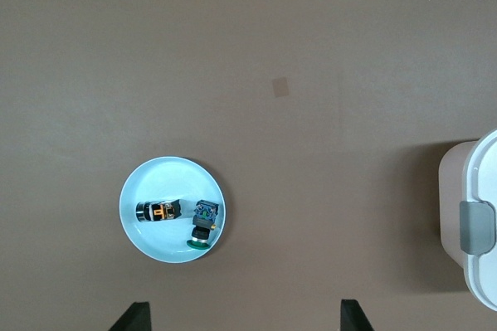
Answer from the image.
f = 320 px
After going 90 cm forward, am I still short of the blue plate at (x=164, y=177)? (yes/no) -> no
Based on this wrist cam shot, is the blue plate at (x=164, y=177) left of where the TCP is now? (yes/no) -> yes
